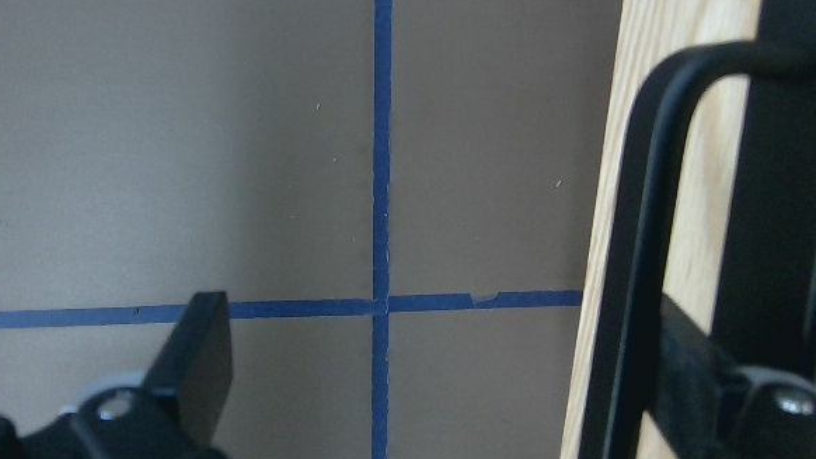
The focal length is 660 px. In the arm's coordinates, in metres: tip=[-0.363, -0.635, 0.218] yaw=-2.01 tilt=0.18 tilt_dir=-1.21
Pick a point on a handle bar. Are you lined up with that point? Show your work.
Handle bar: pixel (635, 236)
Spot straight below the gripper: (359, 188)
Gap right in the picture ~ 0.033 m
Gap up in the picture ~ 0.024 m, ignoring height (the point only appears below the landing spot because of the viewpoint)
Picture right, in the arm's axes = (cos(yaw), sin(yaw)) = (cos(-2.01), sin(-2.01)) = (-0.425, -0.905)
Picture up, in the arm's axes = (-sin(yaw), cos(yaw)) = (0.905, -0.425)
Move = gap right * picture right + gap up * picture up = 0.033 * (-0.425, -0.905) + 0.024 * (0.905, -0.425) = (0.008, -0.040) m
Target = tip + move = (-0.363, -0.635) + (0.008, -0.040) = (-0.355, -0.675) m
Length of the move = sqrt(0.008**2 + (-0.040)**2) = 0.041 m
Lined up (within 0.02 m)? 0.041 >= 0.02, so no
